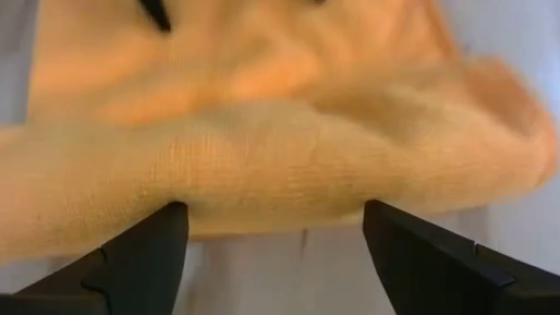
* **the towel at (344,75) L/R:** Right
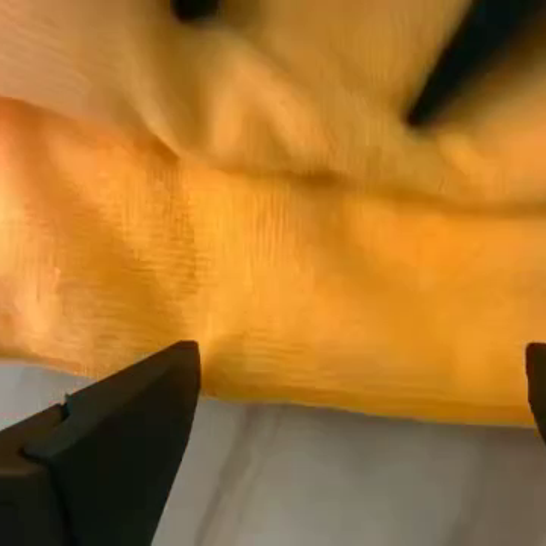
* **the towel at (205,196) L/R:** Left
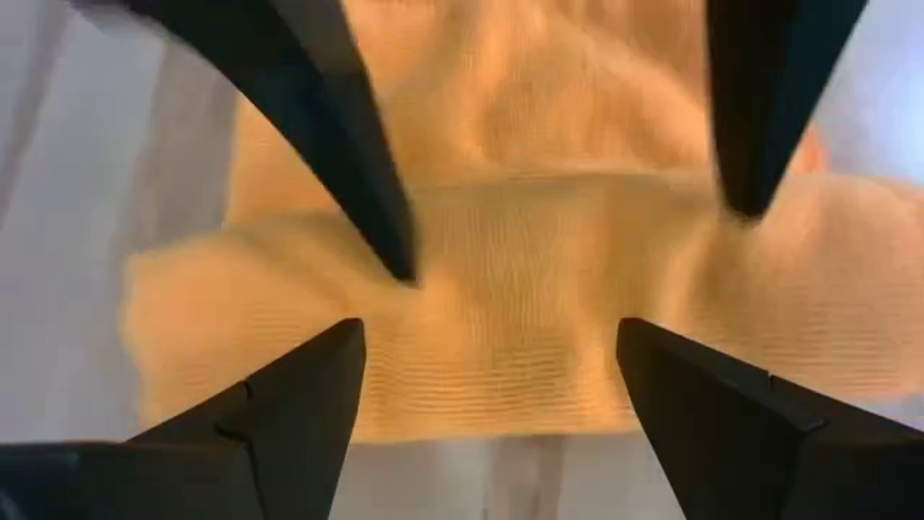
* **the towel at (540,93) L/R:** Right
